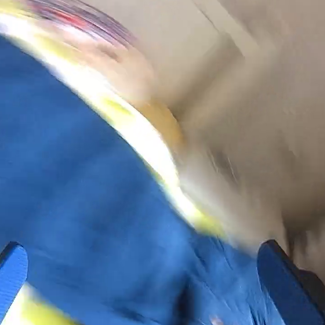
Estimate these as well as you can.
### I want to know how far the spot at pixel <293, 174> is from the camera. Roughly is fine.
About 105 cm.

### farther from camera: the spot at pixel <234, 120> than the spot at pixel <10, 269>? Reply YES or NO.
YES.

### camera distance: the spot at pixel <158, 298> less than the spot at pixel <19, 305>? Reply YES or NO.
NO.

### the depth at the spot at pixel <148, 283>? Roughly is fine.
About 19 cm.

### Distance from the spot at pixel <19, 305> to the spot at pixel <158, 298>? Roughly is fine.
About 10 cm.

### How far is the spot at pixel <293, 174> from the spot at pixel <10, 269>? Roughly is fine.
About 113 cm.

